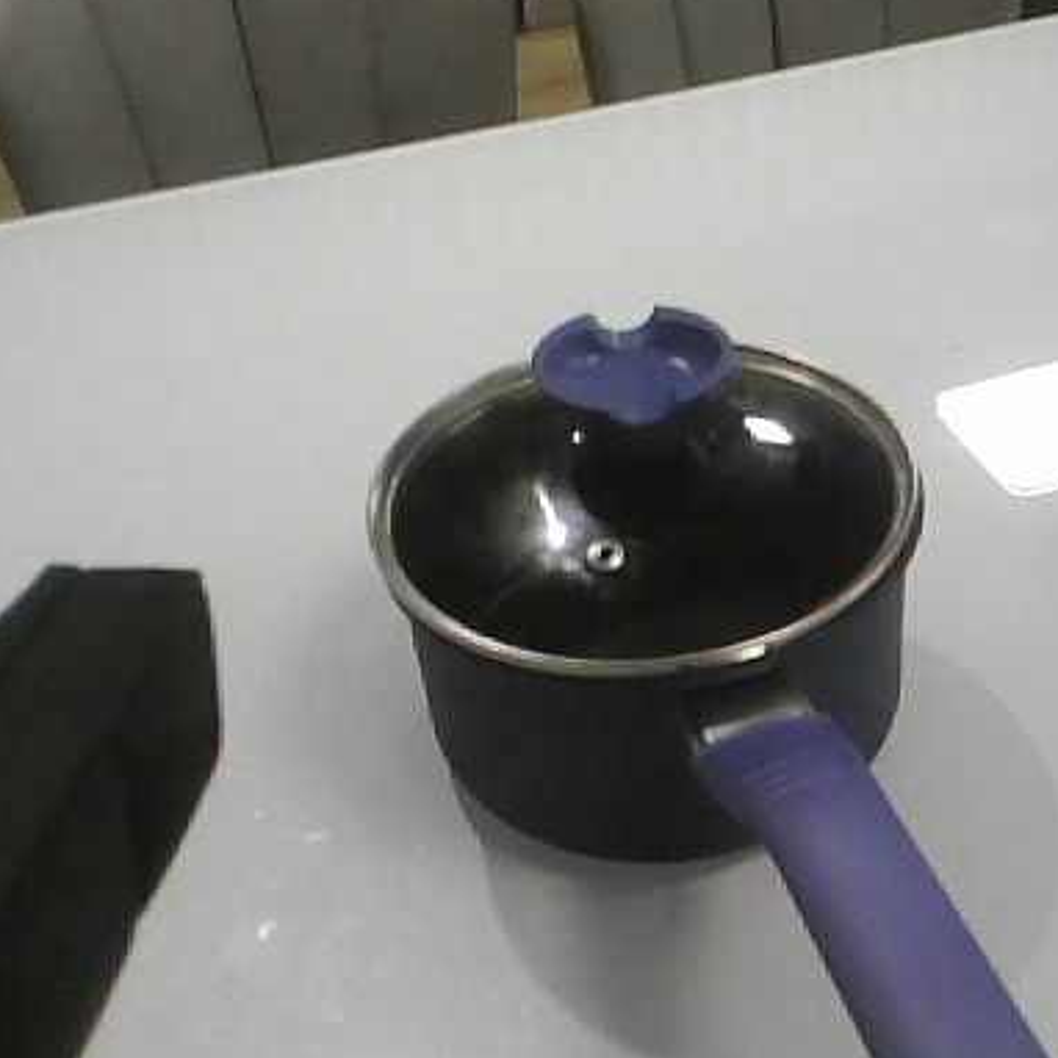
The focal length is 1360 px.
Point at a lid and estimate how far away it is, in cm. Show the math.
Location: (663, 494)
Edges: (373, 529), (909, 457)
Span in pixels = sqrt((909 - 373)^2 + (529 - 457)^2) = 541 px
True span: about 16.8 cm
Depth = focal length * true span / span in pixels = 1360 * 16.8 / 541 = 42.2 cm
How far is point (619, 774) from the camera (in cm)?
38.1
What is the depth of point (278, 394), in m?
0.650
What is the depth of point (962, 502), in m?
0.539
